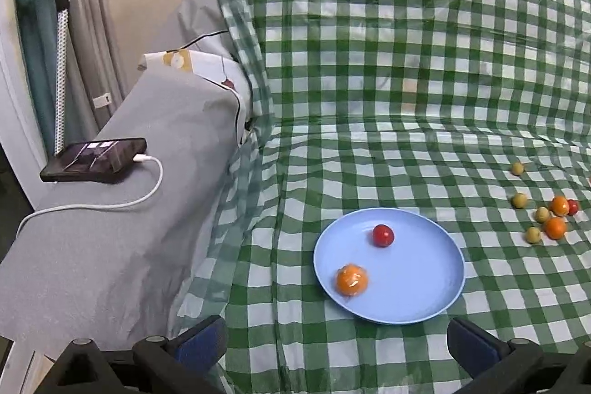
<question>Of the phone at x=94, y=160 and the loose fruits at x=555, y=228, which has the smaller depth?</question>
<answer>The phone.</answer>
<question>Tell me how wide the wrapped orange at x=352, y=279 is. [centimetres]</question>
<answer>Roughly 4.1 cm.</answer>
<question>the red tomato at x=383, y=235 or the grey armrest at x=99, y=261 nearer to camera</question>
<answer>The grey armrest.</answer>
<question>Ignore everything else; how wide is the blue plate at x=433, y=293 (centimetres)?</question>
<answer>Roughly 19.7 cm.</answer>
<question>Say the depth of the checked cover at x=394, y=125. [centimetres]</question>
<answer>Roughly 71.2 cm.</answer>
